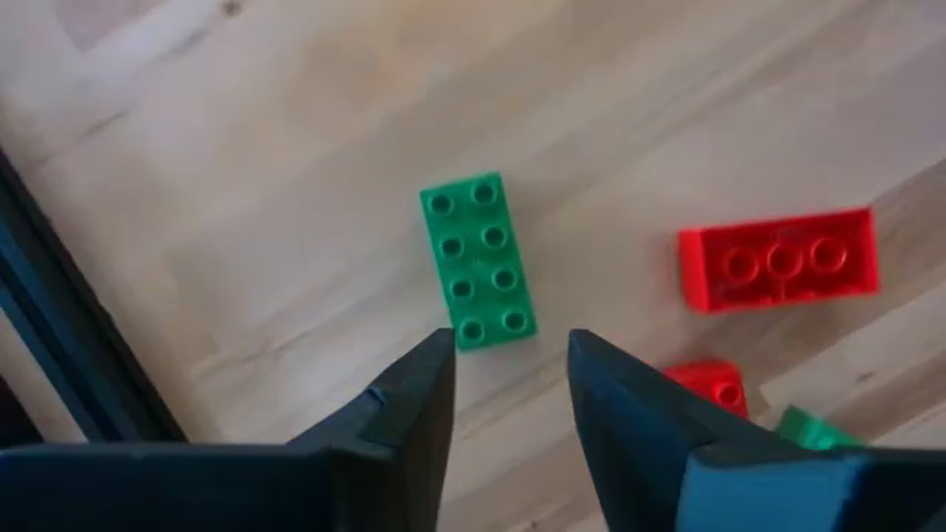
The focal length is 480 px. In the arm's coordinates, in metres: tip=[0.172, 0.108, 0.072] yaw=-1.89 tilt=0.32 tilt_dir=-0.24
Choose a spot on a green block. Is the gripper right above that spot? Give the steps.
Green block: pixel (475, 249)
Where the gripper would land: (509, 316)
Error right in the image ≈ -0.012 m
Error up in the image ≈ 0.024 m
Image right, in the arm's axes = (cos(yaw), sin(yaw)) = (cos(-1.89), sin(-1.89)) = (-0.314, -0.949)
Image up, in the arm's axes = (-sin(yaw), cos(yaw)) = (0.949, -0.314)
Move = error right × image right + error up × image up = -0.012 × (-0.314, -0.949) + 0.024 × (0.949, -0.314) = (0.027, 0.004) m
Goal = tip + move = (0.172, 0.108) + (0.027, 0.004) = (0.199, 0.112) m
Length of the move = √(0.027² + 0.004²) = 0.027 m
Lined up (within 0.02 m)? 0.027 ≥ 0.02, so no
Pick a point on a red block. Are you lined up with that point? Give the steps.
Red block: pixel (757, 265)
Where the gripper would land: (509, 316)
Error right in the image ≈ 0.091 m
Error up in the image ≈ 0.018 m
Image right, in the arm's axes = (cos(yaw), sin(yaw)) = (cos(-1.89), sin(-1.89)) = (-0.314, -0.949)
Image up, in the arm's axes = (-sin(yaw), cos(yaw)) = (0.949, -0.314)
Move = error right × image right + error up × image up = 0.091 × (-0.314, -0.949) + 0.018 × (0.949, -0.314) = (-0.011, -0.092) m
Goal = tip + move = (0.172, 0.108) + (-0.011, -0.092) = (0.161, 0.016) m
Length of the move = √((-0.011)² + (-0.092)²) = 0.093 m
Lined up (within 0.02 m)? 0.093 ≥ 0.02, so no
